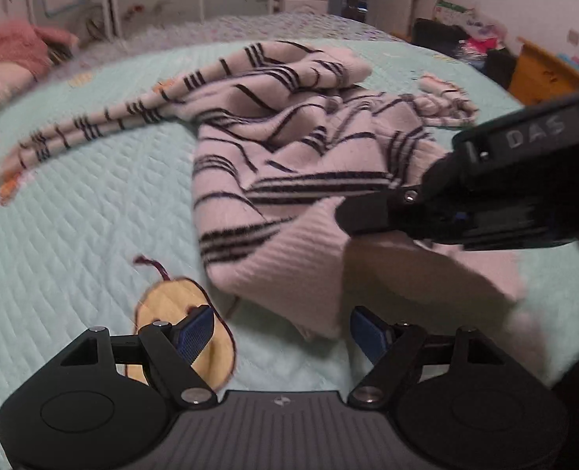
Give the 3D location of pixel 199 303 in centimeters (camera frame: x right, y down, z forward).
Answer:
(-6.0, 4.6, 18.5)

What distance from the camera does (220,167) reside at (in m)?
0.22

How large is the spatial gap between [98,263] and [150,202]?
3.04 inches

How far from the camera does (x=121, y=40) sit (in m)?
1.01

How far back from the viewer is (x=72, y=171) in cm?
29.0

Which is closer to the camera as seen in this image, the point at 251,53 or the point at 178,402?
the point at 178,402

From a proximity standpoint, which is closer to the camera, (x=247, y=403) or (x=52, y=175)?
(x=247, y=403)

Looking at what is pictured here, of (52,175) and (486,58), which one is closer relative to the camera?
(52,175)

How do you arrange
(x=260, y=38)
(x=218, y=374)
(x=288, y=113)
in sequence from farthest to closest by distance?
(x=260, y=38) → (x=288, y=113) → (x=218, y=374)

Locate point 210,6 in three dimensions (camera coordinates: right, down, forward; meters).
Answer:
(-0.601, -1.814, 1.717)

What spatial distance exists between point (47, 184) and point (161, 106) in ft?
0.62

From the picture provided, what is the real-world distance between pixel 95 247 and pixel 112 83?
546mm

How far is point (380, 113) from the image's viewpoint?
0.817ft

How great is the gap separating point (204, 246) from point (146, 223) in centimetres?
9.4

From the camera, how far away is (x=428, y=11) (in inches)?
67.48

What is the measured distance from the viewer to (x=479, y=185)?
0.245 ft

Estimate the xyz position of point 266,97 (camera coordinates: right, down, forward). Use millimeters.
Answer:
(-24, -148, 291)

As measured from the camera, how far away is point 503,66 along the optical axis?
953 millimetres

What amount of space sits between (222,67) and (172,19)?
2182mm

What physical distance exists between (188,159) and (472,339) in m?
0.30

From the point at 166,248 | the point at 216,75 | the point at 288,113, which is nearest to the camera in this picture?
the point at 166,248

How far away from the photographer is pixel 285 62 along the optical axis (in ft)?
1.19

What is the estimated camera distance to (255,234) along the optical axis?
0.17 meters
